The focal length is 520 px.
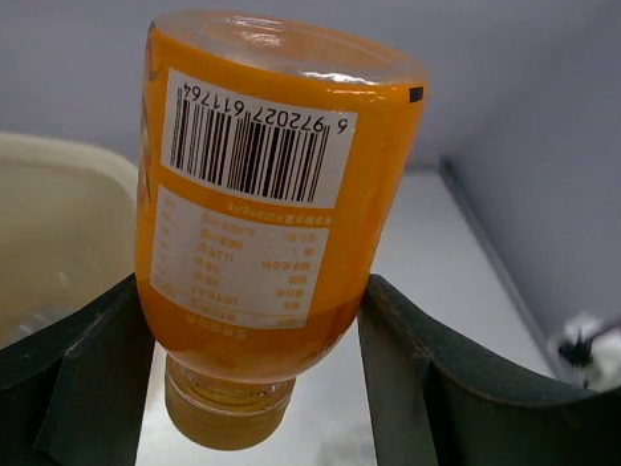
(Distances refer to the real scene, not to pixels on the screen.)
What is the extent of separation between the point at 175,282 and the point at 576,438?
0.268 feet

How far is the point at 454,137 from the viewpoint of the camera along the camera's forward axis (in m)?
0.98

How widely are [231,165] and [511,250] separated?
3.034 feet

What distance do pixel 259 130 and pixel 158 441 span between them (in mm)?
511

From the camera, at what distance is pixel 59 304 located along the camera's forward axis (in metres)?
0.42

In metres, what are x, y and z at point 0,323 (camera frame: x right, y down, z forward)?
(-0.268, 0.078, 0.431)

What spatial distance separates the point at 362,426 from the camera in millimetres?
630

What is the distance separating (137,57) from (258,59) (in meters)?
0.53

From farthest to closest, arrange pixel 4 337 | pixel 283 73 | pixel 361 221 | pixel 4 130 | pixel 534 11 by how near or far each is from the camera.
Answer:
pixel 534 11 → pixel 4 130 → pixel 4 337 → pixel 361 221 → pixel 283 73

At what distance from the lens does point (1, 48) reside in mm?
479

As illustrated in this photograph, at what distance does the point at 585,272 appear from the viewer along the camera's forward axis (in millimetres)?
829

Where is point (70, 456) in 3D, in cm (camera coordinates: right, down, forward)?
(-3.9, 3.6, 8.2)

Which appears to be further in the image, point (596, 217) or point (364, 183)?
point (596, 217)

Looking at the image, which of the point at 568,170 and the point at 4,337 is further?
the point at 568,170

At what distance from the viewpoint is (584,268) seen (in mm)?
831

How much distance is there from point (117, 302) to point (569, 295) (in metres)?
0.87

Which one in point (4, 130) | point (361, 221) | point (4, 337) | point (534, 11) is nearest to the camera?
point (361, 221)

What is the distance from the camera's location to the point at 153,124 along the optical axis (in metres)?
0.10

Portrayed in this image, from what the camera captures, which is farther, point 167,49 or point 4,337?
point 4,337

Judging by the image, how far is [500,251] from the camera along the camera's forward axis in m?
0.96

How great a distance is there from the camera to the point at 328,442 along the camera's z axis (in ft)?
1.97

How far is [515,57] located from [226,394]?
0.83 meters

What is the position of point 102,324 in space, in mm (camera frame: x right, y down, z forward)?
(-41, 18, 100)
